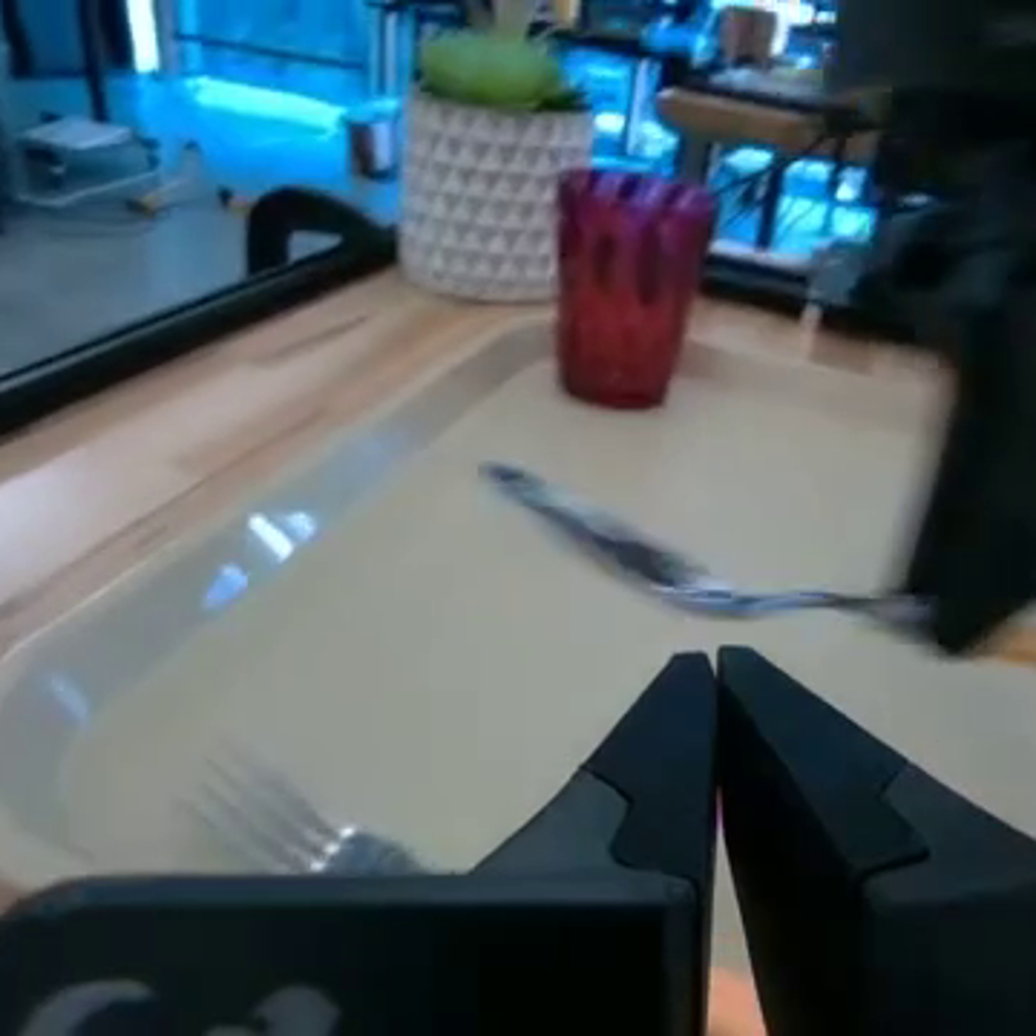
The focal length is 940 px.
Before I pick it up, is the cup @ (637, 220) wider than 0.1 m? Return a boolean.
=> false
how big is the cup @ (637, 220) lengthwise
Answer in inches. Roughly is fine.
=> 5 in
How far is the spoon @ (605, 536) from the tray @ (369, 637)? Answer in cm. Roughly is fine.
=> 12 cm
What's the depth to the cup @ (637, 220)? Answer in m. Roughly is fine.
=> 0.46 m
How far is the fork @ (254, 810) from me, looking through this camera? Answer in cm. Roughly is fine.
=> 26 cm
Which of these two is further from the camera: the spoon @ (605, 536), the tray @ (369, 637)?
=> the spoon
